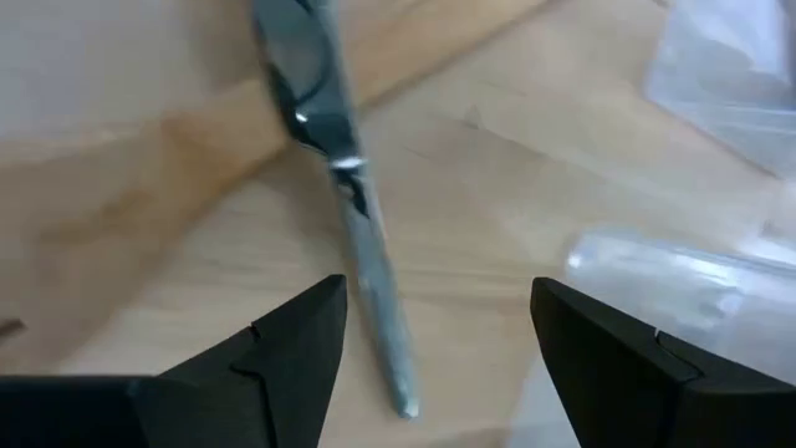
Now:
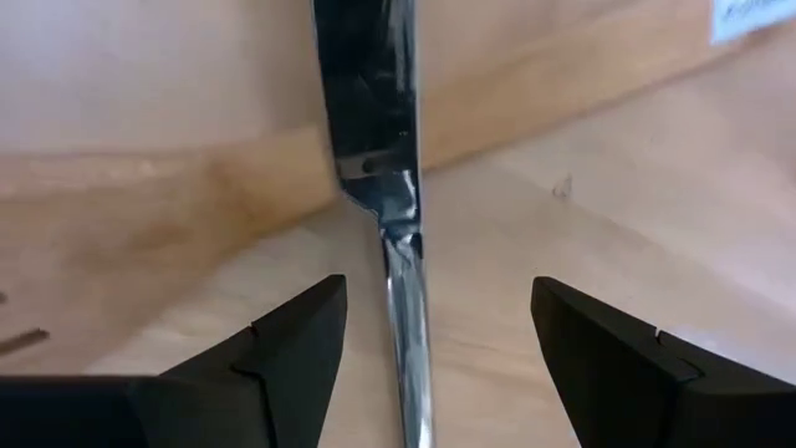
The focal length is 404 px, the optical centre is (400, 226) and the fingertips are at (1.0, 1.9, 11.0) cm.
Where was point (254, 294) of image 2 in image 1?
[227, 253]
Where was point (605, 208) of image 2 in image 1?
[509, 131]
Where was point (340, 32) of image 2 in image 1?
out of view
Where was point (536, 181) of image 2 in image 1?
[450, 113]
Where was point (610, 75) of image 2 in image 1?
[481, 12]
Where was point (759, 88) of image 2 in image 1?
[593, 20]
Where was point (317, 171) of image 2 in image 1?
[265, 122]
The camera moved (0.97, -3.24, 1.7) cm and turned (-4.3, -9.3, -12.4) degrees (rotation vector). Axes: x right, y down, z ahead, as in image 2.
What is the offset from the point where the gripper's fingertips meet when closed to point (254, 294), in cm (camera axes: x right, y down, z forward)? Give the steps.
Same point in image 1: (227, 253)
Lens distortion: small
Without the rotation = (227, 253) rotated by (4.3, 9.3, 12.4) degrees = (301, 193)
Parallax in y = 193 − 294 = -101 px
Pixels from centre = 193 − 226 = -33 px
Depth = (focal length × move down − pixels from centre × move ahead) ÷ parallax = (404 × (-3.24) − (-33) × 1.7) ÷ (-101) = (-1308.96 − (-56.1)) ÷ (-101) = -1252.86 ÷ (-101) = 12.4 cm
Right of the camera = (x − centre x) × depth ÷ focal length = (254 − 400) × 12.4 ÷ 404 = -4.5 cm
Down from the camera = (y − centre y) × depth ÷ focal length = (294 − 226) × 12.4 ÷ 404 = 2.1 cm
From the fingertips = (right, down, depth) − fingertips = (-4.5, 2.1, 12.4) − (1.0, 1.9, 11.0) = (-5.5, 0.2, 1.4) cm
Is that point where the fingertips would close? no
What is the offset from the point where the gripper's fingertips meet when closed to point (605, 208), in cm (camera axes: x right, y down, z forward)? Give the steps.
Same point in image 1: (509, 131)
Lens distortion: small
Without the rotation = (509, 131) rotated by (4.3, 9.3, 12.4) degrees = (609, 127)
Parallax in y = 127 − 208 = -81 px
Pixels from centre = 127 − 226 = -99 px
Depth = (focal length × move down − pixels from centre × move ahead) ÷ parallax = (404 × (-3.24) − (-99) × 1.7) ÷ (-81) = (-1308.96 − (-168.3)) ÷ (-81) = -1140.66 ÷ (-81) = 14.1 cm
Right of the camera = (x − centre x) × depth ÷ focal length = (605 − 400) × 14.1 ÷ 404 = 7.2 cm
Down from the camera = (y − centre y) × depth ÷ focal length = (208 − 226) × 14.1 ÷ 404 = -0.6 cm
From the fingertips = (right, down, depth) − fingertips = (7.2, -0.6, 14.1) − (1.0, 1.9, 11.0) = (6.2, -2.5, 3.1) cm
Is that point where the fingertips would close? no
